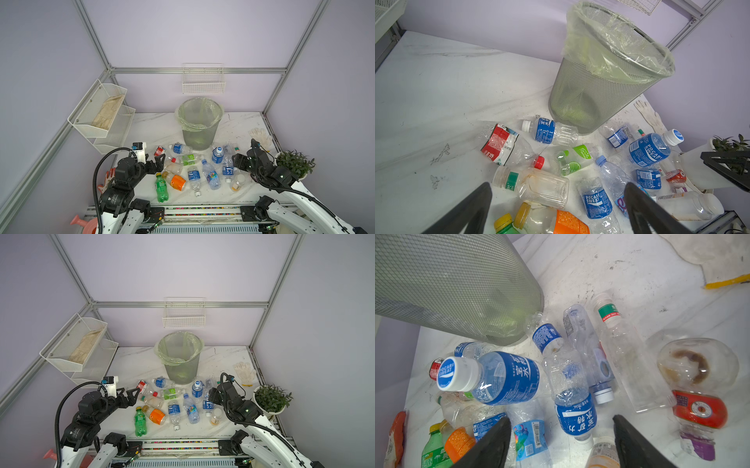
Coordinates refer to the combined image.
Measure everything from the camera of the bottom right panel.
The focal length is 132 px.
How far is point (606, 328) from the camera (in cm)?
23.8
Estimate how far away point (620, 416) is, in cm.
8.8
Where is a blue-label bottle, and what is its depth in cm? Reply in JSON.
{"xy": [575, 421], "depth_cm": 19.7}
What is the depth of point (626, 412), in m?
0.235
